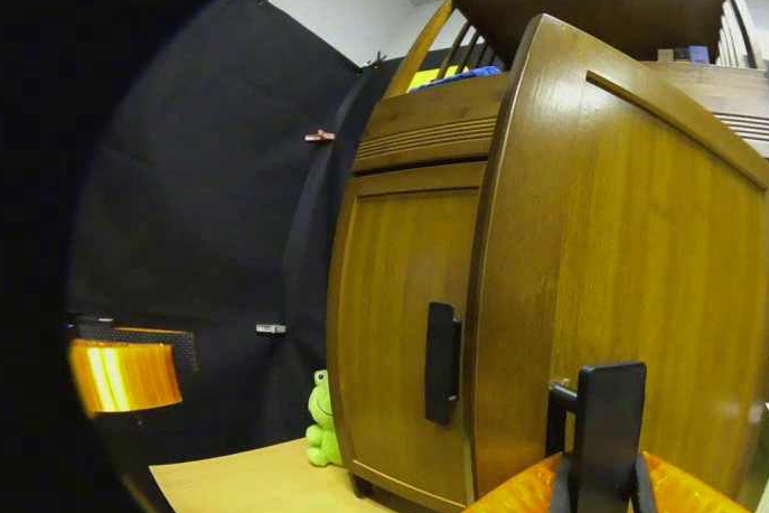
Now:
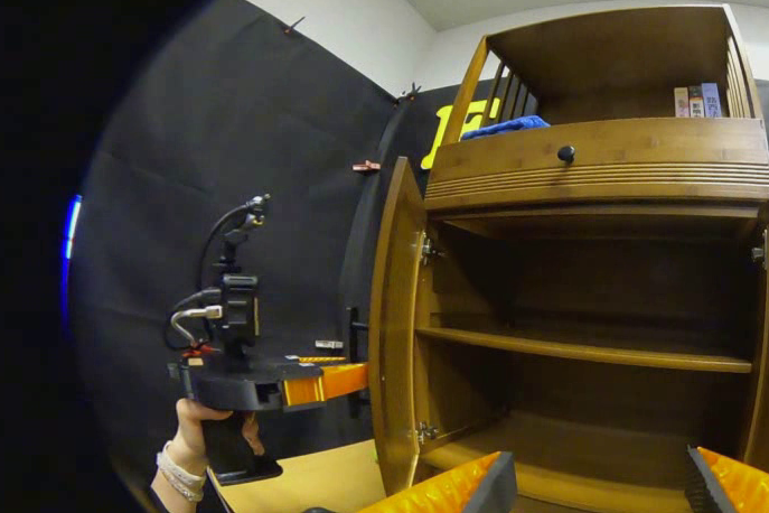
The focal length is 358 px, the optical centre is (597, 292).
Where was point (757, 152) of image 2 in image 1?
[762, 106]
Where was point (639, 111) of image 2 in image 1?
hidden
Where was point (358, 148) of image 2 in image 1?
[314, 118]
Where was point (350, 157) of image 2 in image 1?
[303, 126]
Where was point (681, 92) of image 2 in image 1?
[665, 54]
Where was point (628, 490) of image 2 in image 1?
hidden
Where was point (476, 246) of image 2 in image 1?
hidden
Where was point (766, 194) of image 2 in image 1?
out of view
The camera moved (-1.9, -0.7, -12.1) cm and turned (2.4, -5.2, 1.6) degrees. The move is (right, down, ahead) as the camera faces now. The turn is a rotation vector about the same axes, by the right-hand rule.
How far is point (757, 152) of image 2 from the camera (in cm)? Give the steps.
Same point in image 1: (762, 106)
Lens distortion: too large to triangulate
Estimated depth: about 42.9 cm
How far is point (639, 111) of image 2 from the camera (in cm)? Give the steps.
Same point in image 1: hidden, so can't triangulate
Estimated depth: about 90.9 cm
